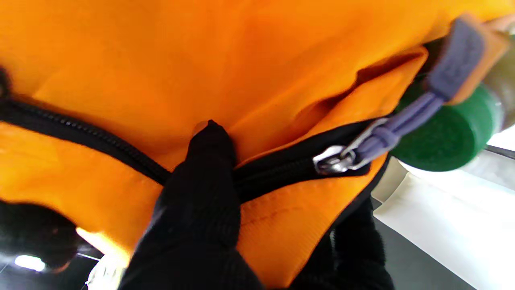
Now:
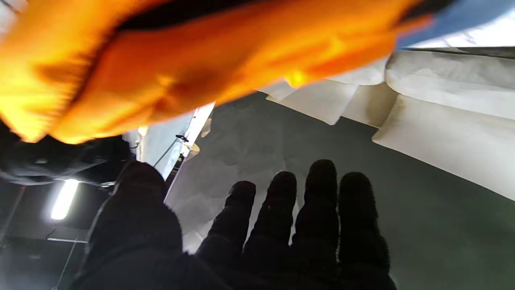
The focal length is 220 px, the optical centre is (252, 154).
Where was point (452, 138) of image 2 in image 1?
[461, 235]
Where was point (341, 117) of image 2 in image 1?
hidden
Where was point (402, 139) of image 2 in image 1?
[406, 221]
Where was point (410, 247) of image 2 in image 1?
out of view
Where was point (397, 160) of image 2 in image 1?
[398, 244]
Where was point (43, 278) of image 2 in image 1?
out of view
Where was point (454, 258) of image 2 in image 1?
out of view
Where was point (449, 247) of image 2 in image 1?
out of view
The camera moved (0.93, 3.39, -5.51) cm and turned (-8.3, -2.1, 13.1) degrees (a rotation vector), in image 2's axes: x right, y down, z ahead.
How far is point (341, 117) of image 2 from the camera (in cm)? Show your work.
In image 1: hidden, so can't triangulate
Depth by eye ≈ 67.6 cm
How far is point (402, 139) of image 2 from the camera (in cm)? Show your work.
In image 1: (406, 221)
Lens distortion: small
Corrected for the turn = (406, 221) rotated by (8.3, 2.1, -13.1) degrees = (423, 152)
Disparity in x = 423 - 402 = 21 px
Pixels from centre = 423 - 252 = 171 px
Depth = (focal length × move right - pixels from centre × move ahead) / disparity = (220 × 0.93 - 171 × (-5.51)) / 21 = (204.6 - (-942.21)) / 21 = 1146.81 / 21 = 54.6 cm
